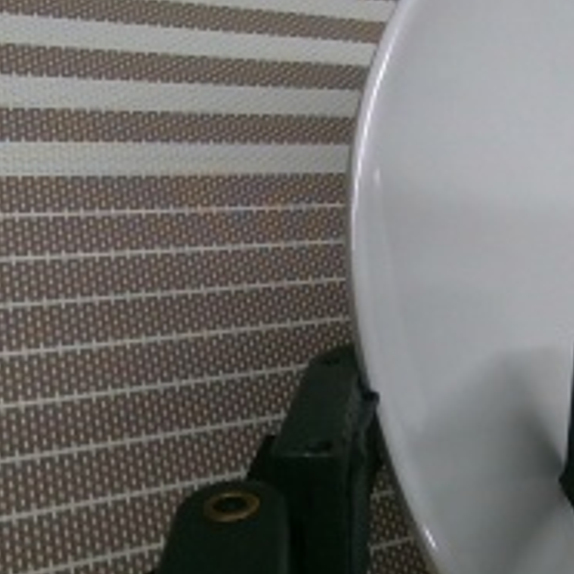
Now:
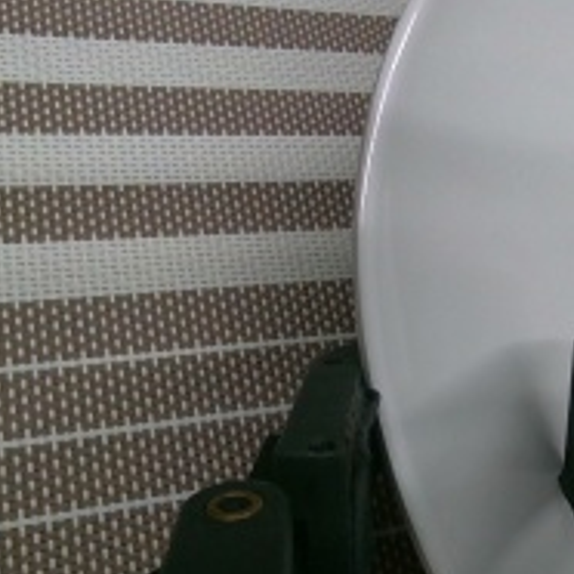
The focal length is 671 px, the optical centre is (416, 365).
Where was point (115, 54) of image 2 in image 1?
[61, 27]
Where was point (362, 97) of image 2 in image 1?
[241, 61]
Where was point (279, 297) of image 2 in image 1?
[179, 184]
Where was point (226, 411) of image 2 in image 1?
[142, 252]
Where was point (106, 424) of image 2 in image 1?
[58, 254]
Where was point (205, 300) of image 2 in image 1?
[126, 183]
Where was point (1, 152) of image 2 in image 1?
out of view
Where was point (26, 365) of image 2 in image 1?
[2, 215]
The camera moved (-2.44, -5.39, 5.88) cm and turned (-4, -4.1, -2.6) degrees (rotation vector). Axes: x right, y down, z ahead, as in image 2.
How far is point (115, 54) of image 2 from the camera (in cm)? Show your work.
Same point in image 1: (61, 27)
Lens distortion: small
Corrected for the turn = (61, 27) rotated by (4, 4.1, 2.6) degrees = (125, -36)
Disparity in y = -36 - 54 = -90 px
Pixels from centre = -36 - 365 = -401 px
Depth = (focal length * move down - pixels from centre * move ahead) / disparity = (671 * (-5.39) - (-401) * 5.88) / (-90) = (-3616.69 - (-2357.88)) / (-90) = -1258.81 / (-90) = 14.0 cm
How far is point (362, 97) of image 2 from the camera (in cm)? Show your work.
Same point in image 1: (241, 61)
Lens distortion: small
Corrected for the turn = (241, 61) rotated by (4, 4.1, 2.6) degrees = (301, 1)
Disparity in y = 1 - 97 = -96 px
Pixels from centre = 1 - 365 = -364 px
Depth = (focal length * move down - pixels from centre * move ahead) / disparity = (671 * (-5.39) - (-364) * 5.88) / (-96) = (-3616.69 - (-2140.32)) / (-96) = -1476.37 / (-96) = 15.4 cm
